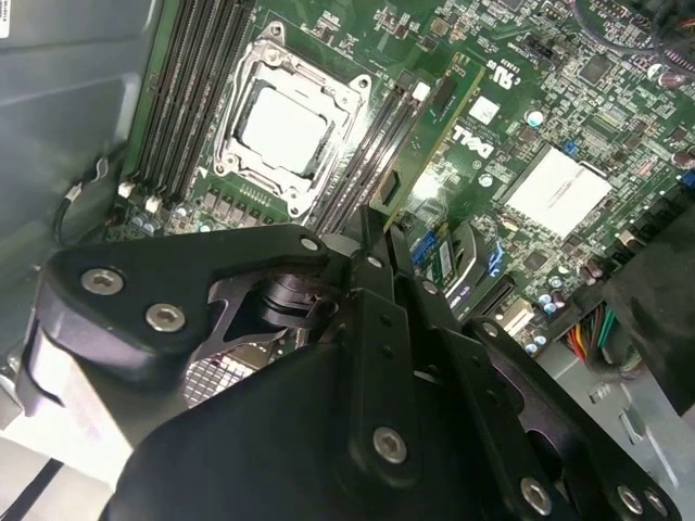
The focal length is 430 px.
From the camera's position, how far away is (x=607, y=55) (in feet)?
0.719

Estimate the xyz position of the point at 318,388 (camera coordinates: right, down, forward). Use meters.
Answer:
(-0.005, 0.023, 0.077)

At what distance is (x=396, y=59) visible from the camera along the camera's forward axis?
23.5 centimetres

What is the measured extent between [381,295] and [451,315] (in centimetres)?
2.4

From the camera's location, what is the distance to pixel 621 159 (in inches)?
9.52

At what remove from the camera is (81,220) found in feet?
0.927

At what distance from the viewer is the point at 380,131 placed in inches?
10.03

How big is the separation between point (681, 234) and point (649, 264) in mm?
21

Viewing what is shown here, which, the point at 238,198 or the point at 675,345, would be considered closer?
the point at 675,345

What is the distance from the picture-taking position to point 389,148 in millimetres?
259

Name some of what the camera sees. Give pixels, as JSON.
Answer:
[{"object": "stick", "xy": [434, 136]}]

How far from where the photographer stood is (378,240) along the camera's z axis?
0.141 metres

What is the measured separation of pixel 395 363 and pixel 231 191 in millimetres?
236

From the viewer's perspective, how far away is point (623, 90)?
0.741 ft

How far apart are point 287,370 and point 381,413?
1.9 cm

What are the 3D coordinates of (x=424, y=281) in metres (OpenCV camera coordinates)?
(0.024, 0.007, 0.133)

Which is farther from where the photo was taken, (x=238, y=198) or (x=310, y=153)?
(x=238, y=198)
